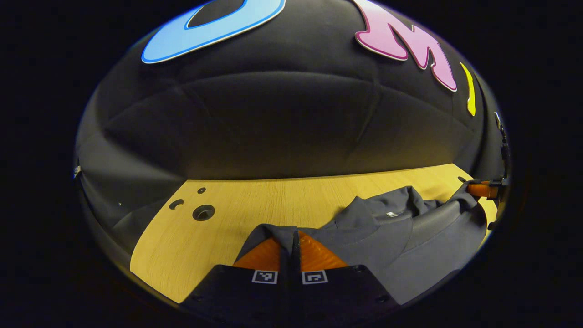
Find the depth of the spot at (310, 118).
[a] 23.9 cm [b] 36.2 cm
a
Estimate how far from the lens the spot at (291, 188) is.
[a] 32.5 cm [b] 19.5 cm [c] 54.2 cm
a
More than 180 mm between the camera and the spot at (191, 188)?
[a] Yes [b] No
a
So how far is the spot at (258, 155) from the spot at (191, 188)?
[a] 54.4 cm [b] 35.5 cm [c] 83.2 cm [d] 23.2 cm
d
